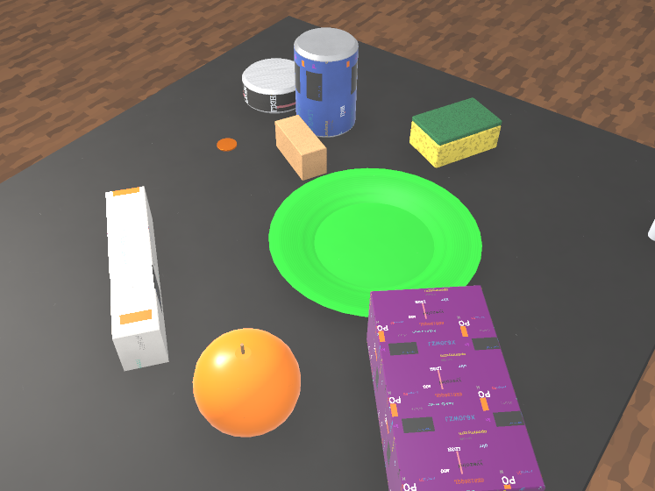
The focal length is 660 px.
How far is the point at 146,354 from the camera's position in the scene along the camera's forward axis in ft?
1.835

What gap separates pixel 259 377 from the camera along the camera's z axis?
0.479 m

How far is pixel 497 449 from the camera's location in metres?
0.446

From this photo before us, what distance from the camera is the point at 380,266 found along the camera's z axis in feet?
2.135

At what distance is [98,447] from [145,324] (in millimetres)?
102

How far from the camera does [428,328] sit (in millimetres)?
518

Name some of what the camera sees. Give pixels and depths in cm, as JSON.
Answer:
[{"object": "can", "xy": [326, 80], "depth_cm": 74.8}, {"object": "plate", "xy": [372, 238], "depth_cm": 67.9}]

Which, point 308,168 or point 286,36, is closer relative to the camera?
point 308,168

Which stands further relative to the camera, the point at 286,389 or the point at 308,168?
the point at 308,168

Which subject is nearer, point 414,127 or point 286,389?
point 286,389

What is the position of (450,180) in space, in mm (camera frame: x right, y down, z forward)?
(140, -74, 752)

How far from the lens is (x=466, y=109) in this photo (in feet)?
2.575

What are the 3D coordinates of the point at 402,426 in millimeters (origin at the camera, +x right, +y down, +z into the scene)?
(52, 126, 457)

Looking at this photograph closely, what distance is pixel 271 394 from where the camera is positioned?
1.576 feet

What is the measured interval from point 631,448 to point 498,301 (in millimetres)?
1128

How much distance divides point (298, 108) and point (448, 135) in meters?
0.184

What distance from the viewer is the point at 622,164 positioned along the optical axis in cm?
77.4

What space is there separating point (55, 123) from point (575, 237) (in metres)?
2.195
